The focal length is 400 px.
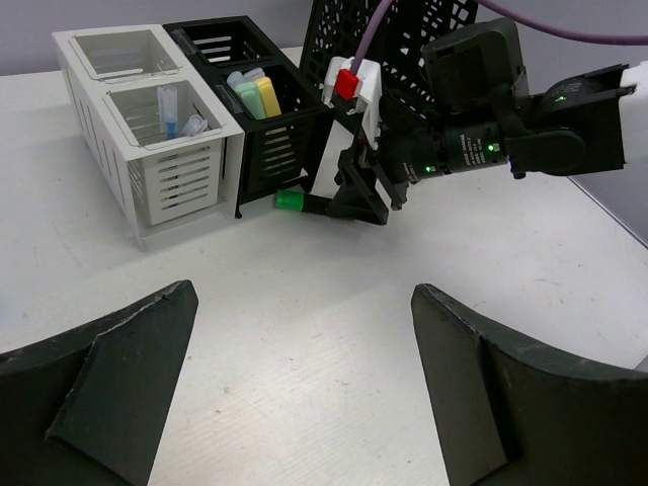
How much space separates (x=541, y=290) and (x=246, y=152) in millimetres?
405

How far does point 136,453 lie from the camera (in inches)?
4.08

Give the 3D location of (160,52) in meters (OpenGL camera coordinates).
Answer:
(-0.163, 0.204, -0.413)

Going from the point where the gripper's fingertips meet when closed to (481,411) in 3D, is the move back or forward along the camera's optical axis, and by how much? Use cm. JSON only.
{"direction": "back", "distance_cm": 6.3}

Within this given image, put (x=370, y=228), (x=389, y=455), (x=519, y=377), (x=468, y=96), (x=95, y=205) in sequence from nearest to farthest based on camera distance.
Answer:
(x=519, y=377), (x=468, y=96), (x=389, y=455), (x=95, y=205), (x=370, y=228)

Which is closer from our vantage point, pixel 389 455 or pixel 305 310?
pixel 389 455

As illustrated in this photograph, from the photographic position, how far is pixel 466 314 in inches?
4.22

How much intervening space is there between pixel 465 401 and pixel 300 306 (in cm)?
32.7

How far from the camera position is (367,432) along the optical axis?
36.0 cm

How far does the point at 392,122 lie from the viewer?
39.0 centimetres

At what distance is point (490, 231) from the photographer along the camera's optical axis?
1.808 feet

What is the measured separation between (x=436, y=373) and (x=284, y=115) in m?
0.32

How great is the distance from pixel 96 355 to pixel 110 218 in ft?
1.27

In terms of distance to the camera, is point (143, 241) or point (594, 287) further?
point (594, 287)

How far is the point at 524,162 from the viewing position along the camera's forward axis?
1.029 ft

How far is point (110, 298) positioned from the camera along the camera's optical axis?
1.239ft

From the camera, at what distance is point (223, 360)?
368 mm

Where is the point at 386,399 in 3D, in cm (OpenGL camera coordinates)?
(6.7, -14.7, -38.2)

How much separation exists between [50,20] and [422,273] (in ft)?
1.87

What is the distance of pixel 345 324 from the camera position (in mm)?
419

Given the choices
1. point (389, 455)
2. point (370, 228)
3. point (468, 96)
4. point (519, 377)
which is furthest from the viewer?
point (370, 228)

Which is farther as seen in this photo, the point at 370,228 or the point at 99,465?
the point at 370,228

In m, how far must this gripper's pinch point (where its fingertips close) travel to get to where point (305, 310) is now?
0.27

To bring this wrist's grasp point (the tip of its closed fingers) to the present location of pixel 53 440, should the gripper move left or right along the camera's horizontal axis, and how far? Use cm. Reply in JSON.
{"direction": "left", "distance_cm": 4.3}

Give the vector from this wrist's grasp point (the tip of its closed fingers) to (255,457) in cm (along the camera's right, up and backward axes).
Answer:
(-4.5, -15.9, -18.0)

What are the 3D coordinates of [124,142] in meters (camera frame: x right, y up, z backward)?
(-0.156, 0.085, -0.321)

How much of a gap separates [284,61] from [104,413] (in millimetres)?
424
